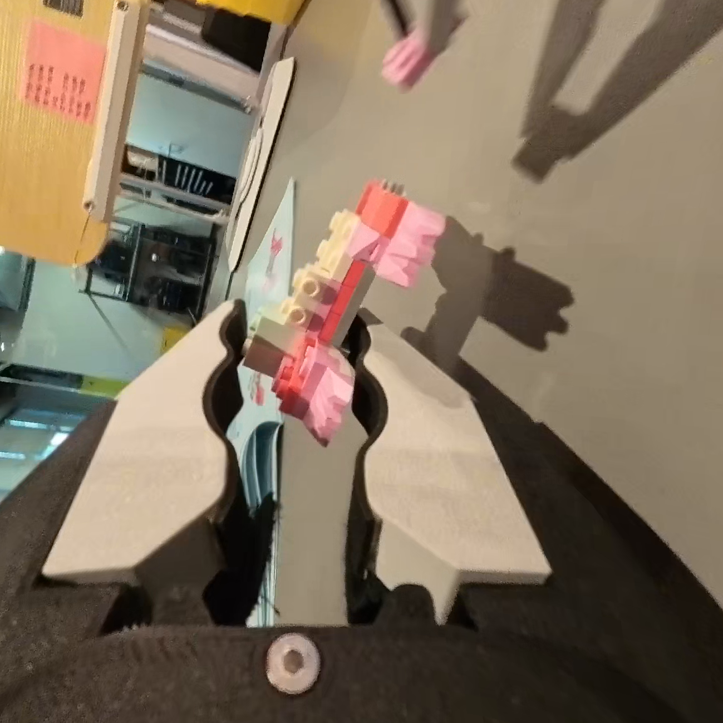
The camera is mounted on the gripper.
Point (410,152) is farther from the camera than point (69,534) by 5.0 in.
Point (578,141) has a depth from the camera of 4.6 in.
Point (423,457) is at a depth of 3.3 in.
Comparing point (73,190) and point (473,600), the more distant object is point (73,190).
The image puts point (133,126) at a depth of 157.4 in.
